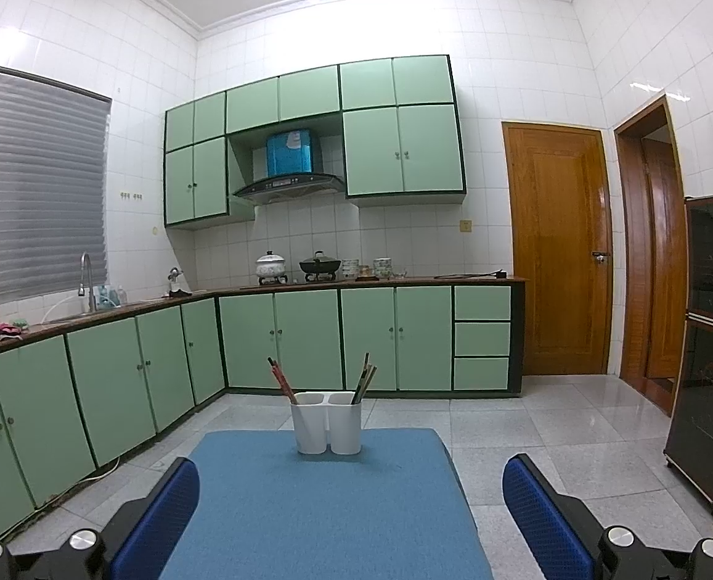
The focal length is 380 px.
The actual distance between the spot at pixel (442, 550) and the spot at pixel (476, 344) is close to 2.01 meters.
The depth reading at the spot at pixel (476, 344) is 2.34 meters.
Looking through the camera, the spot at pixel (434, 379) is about 2.42 meters away.
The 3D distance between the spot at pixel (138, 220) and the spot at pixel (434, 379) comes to 2.49 meters.
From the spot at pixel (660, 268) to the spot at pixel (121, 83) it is 4.48 meters.
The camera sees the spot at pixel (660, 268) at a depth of 2.33 meters.
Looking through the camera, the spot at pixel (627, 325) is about 2.47 meters away.
